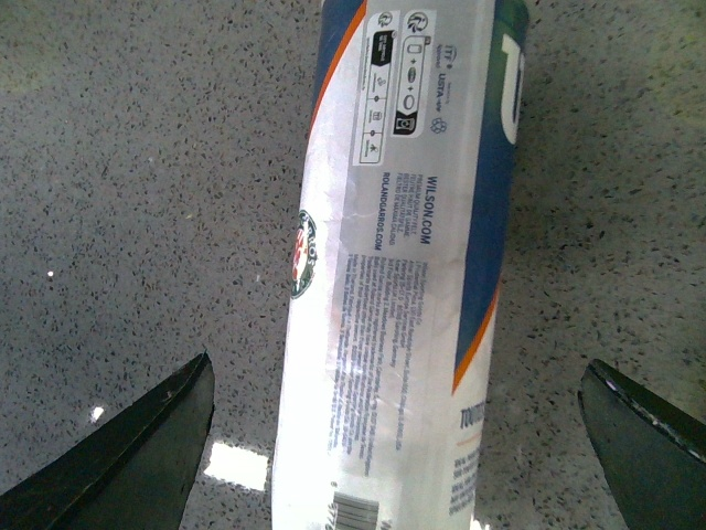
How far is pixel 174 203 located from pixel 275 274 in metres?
0.07

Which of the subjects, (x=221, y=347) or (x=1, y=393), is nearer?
(x=221, y=347)

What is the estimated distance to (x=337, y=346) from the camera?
0.13 meters

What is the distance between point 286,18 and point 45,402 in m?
0.26

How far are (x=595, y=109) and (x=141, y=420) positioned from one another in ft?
0.64

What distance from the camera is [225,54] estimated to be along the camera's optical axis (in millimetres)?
228

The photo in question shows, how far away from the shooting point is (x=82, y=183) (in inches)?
9.94

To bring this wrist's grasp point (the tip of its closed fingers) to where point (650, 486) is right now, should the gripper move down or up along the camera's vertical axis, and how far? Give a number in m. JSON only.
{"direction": "down", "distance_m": 0.017}

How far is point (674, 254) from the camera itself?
171 millimetres

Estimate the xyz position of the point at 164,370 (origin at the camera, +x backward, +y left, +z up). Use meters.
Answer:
(-0.234, 0.101, -0.053)

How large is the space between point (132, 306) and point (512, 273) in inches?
7.78

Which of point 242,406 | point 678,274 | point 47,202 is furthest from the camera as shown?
point 47,202

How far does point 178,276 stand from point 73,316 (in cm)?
7.5

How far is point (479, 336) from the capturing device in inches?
5.44

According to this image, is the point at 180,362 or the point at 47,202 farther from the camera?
the point at 47,202

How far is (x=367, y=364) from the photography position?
5.12 inches

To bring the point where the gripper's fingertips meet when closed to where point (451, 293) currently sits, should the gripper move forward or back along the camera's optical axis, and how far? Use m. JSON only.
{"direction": "forward", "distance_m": 0.030}

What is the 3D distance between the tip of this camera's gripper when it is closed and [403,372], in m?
0.03

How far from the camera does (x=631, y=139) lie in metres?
0.18

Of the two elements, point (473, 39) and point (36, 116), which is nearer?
point (473, 39)

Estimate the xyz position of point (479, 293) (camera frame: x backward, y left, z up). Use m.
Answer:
(-0.136, -0.039, -0.007)

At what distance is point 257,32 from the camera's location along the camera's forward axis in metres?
0.22

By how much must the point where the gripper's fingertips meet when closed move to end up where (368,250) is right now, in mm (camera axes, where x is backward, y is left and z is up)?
(-30, 3, 29)

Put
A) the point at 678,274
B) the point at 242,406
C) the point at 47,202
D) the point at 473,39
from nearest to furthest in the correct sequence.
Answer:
the point at 473,39 < the point at 678,274 < the point at 242,406 < the point at 47,202

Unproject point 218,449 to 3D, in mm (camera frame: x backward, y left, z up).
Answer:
(-225, 69, -92)

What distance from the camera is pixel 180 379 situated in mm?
87

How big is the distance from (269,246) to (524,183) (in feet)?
0.40
